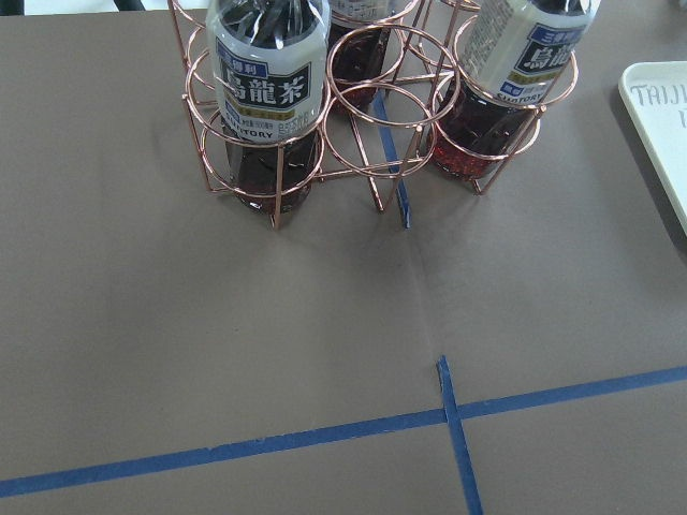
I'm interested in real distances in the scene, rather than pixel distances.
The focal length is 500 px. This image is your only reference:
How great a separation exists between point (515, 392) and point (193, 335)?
0.235 meters

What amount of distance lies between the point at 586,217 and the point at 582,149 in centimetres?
7.1

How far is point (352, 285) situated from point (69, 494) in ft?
0.750

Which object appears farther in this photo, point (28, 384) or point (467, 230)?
point (467, 230)

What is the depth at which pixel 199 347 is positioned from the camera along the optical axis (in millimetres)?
351

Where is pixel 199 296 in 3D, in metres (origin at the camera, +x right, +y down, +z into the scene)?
(-0.106, 0.026, 0.365)

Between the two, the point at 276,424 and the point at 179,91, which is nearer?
the point at 276,424

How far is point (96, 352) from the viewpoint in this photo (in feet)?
1.122

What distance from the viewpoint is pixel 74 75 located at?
0.429 m

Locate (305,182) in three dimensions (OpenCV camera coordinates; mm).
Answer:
(-27, -54, 349)

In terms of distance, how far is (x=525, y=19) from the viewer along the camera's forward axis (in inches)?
11.14

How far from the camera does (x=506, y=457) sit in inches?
13.50

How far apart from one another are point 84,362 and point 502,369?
29.5cm

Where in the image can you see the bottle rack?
(322, 117)

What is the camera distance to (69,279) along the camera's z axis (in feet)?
1.179

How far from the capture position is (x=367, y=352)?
362mm

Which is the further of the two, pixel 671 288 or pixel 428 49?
pixel 428 49

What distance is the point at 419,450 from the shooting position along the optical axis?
33.9 cm
